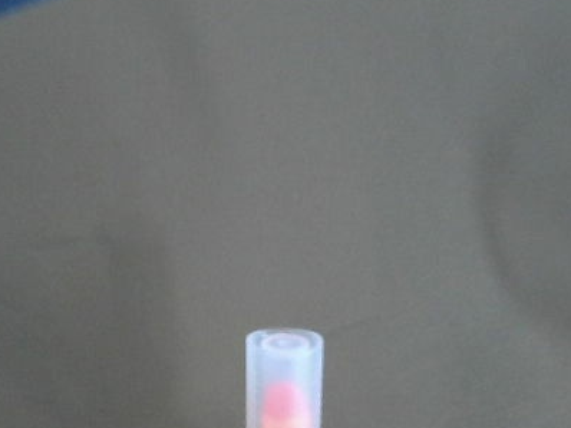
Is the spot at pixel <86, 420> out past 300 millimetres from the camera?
No
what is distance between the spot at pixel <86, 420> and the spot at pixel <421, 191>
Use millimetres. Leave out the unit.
117
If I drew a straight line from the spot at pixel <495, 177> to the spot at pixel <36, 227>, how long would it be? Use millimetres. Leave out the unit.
130
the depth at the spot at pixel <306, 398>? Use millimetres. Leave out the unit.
138
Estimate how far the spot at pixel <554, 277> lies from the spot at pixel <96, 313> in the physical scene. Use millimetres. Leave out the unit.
133
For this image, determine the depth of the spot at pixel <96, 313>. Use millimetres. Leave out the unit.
186
